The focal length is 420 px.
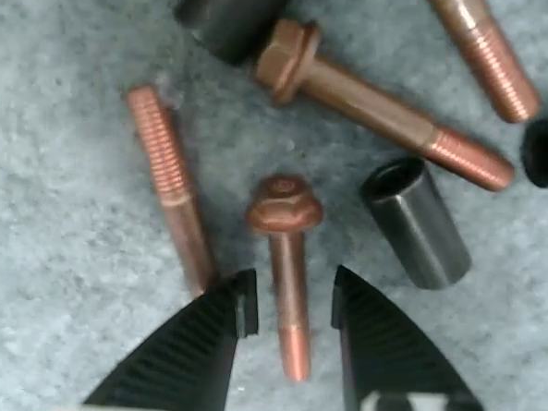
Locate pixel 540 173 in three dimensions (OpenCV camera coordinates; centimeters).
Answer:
(6.7, -0.8, 10.6)

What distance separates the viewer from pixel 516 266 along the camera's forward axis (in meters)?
0.126

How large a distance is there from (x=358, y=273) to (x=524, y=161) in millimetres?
55

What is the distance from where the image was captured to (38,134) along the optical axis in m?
0.101

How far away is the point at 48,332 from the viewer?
136mm

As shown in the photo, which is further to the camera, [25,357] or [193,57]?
[25,357]

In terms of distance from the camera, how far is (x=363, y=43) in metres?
0.092

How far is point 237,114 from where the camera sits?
0.331 ft

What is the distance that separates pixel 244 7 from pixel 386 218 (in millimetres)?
57

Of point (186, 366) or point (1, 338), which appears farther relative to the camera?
point (1, 338)

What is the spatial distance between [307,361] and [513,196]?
0.078 m

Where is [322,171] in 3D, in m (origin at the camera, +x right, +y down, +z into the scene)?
(0.013, -0.009, 0.110)

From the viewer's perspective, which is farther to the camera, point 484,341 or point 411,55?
point 484,341

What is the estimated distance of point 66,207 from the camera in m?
0.112

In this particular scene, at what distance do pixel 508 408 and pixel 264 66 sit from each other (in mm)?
165

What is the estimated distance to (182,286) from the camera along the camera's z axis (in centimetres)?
12.8

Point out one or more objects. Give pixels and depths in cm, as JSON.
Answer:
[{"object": "short copper bolt", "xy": [285, 258], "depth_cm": 11.4}, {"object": "long bolt", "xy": [375, 110], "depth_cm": 9.3}, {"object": "dark sleeve", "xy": [415, 221], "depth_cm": 10.1}]

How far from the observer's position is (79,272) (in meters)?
0.124
